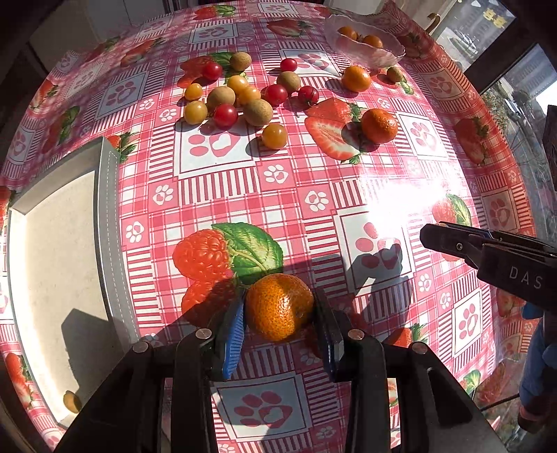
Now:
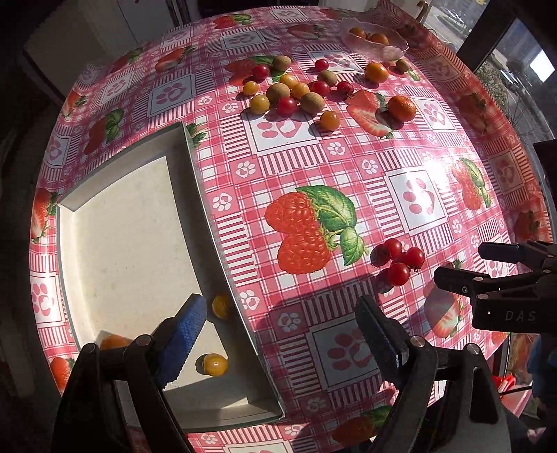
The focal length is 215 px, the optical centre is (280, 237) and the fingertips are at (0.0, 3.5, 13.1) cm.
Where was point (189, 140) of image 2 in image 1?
[107, 158]
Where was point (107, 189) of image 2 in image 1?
[51, 196]
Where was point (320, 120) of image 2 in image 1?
[262, 136]
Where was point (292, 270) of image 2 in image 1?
[196, 322]
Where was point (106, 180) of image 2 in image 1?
[50, 187]
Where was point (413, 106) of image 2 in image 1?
[395, 123]
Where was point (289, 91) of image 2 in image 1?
[235, 96]
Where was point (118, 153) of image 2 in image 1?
[63, 158]
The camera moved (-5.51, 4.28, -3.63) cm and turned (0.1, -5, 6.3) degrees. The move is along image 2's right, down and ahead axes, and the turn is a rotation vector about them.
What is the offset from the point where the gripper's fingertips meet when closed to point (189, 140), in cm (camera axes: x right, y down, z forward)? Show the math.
Match in image 1: (107, 158)
Lens distortion: too large to triangulate
Depth ≈ 18.6 cm
Right of the camera ≈ -9.1 cm
Down from the camera ≈ -9.7 cm
Offset = (right, down, depth) - fingertips = (-9.1, -9.7, 18.6) - (0.0, 3.5, 13.1) = (-9.1, -13.2, 5.5) cm
Would the fingertips close on that exact spot? no
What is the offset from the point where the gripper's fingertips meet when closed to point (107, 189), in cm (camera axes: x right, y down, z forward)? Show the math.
Match in image 1: (51, 196)
Lens distortion: too large to triangulate
Depth ≈ 20.1 cm
Right of the camera ≈ -21.8 cm
Down from the camera ≈ -6.1 cm
Offset = (right, down, depth) - fingertips = (-21.8, -6.1, 20.1) - (0.0, 3.5, 13.1) = (-21.8, -9.6, 7.0) cm
Would the fingertips close on that exact spot? no
